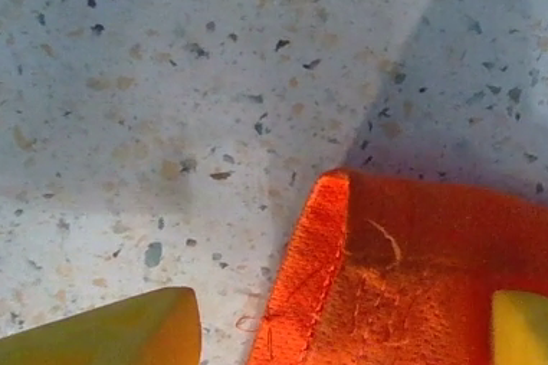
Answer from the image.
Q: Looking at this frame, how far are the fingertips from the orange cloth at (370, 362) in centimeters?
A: roughly 1.3 cm
